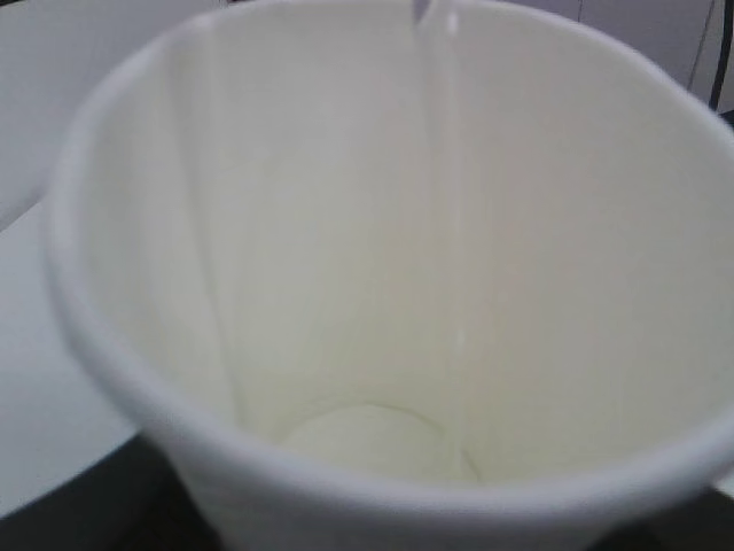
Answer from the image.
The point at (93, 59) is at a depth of 61.0 cm.
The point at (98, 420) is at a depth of 35.3 cm.
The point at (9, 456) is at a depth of 33.3 cm.
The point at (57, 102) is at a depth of 59.0 cm.
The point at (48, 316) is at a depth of 43.6 cm.
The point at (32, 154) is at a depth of 58.2 cm.
